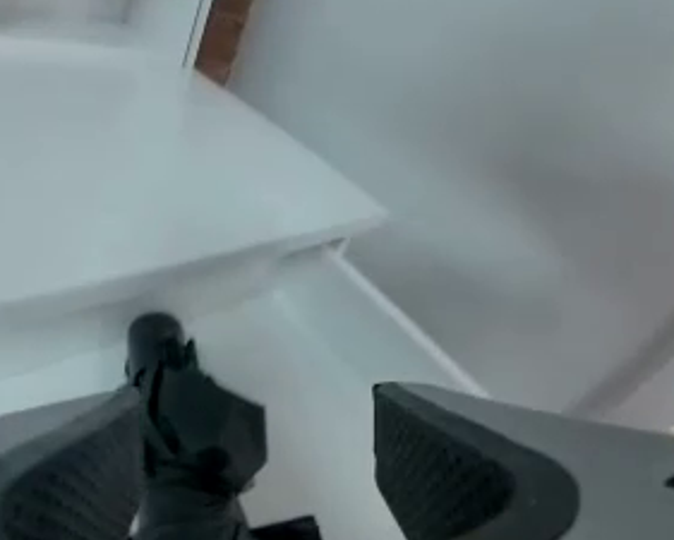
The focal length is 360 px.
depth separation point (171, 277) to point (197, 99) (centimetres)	18.1
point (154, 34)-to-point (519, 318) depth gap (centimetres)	15.9
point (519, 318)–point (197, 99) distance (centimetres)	57.9
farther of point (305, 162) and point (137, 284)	point (305, 162)
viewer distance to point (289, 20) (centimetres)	68.6
